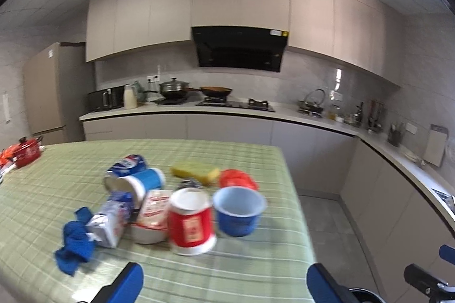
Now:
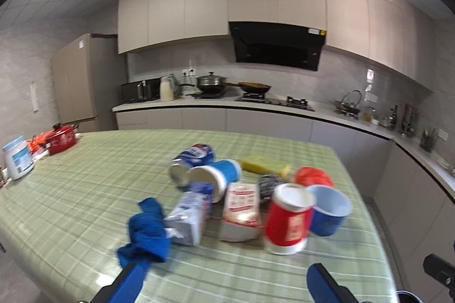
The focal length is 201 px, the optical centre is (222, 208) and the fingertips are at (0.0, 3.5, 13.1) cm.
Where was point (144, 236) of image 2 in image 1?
[72, 240]
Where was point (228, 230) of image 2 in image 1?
[140, 234]
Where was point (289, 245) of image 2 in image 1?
[191, 246]
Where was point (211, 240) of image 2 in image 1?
[128, 242]
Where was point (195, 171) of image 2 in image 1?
[119, 181]
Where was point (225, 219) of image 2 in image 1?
[137, 223]
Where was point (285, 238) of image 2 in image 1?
[184, 240]
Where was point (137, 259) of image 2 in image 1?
[70, 260]
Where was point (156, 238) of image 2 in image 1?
[80, 241]
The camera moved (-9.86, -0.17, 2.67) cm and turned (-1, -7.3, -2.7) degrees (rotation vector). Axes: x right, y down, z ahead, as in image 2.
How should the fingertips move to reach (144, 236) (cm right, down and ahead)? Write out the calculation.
In image 1: (72, 240)
Lens distortion: too large to triangulate
Estimated depth ≈ 24.2 cm
Right of the camera ≈ -10.0 cm
Down from the camera ≈ 3.6 cm
Offset = (right, down, depth) − fingertips = (-10.0, 3.6, 24.2) − (0.0, 3.5, 13.1) = (-10.0, 0.1, 11.1) cm
Between the fingers? no
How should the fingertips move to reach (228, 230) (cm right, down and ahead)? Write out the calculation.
In image 1: (140, 234)
Lens distortion: too large to triangulate
Estimated depth ≈ 27.3 cm
Right of the camera = (x − centre x) × depth / focal length = (228 − 222) × 27.3 / 201 = 0.8 cm
Down from the camera = (y − centre y) × depth / focal length = (230 − 208) × 27.3 / 201 = 3.0 cm
Offset = (right, down, depth) − fingertips = (0.8, 3.0, 27.3) − (0.0, 3.5, 13.1) = (0.8, -0.5, 14.2) cm
Between the fingers? no
